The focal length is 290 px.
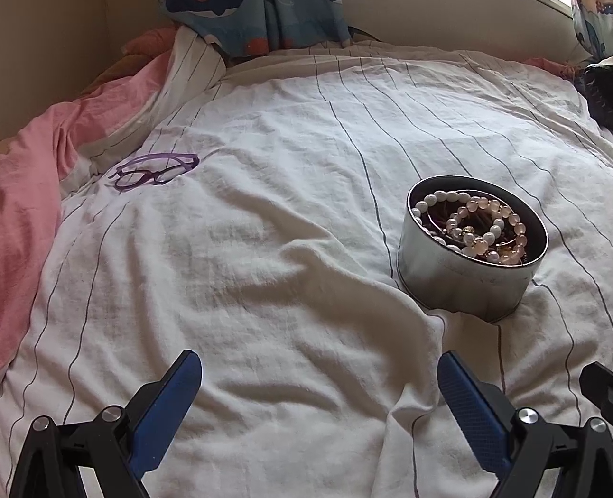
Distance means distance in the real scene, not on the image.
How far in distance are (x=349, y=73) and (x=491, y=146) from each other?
432 mm

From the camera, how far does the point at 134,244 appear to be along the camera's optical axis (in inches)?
7.84

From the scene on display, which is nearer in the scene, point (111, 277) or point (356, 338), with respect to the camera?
point (356, 338)

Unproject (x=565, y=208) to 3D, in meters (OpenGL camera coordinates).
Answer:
(0.251, 0.046, -0.199)

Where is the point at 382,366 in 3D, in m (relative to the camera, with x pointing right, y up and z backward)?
(0.036, -0.056, -0.128)

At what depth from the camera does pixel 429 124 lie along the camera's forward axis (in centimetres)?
38.2

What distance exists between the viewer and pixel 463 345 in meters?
0.137

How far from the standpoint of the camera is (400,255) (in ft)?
0.619

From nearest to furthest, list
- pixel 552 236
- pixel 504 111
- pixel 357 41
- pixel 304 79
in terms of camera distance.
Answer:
pixel 552 236, pixel 504 111, pixel 304 79, pixel 357 41

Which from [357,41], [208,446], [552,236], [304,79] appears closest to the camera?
[208,446]

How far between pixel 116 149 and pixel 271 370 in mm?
460

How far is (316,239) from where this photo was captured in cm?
18.1

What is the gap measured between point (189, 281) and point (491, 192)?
0.724 feet

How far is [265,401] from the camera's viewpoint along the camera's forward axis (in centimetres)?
12.3

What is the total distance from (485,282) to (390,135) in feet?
0.859

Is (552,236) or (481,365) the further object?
(552,236)

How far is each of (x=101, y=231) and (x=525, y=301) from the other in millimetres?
338

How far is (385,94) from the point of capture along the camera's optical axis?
1.561 ft

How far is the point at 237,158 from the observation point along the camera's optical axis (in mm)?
301

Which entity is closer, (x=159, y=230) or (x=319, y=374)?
(x=319, y=374)

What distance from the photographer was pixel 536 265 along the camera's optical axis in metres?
0.127

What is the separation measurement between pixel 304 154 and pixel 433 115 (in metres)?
0.270

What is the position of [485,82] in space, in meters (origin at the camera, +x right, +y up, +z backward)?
(0.449, 0.440, -0.559)
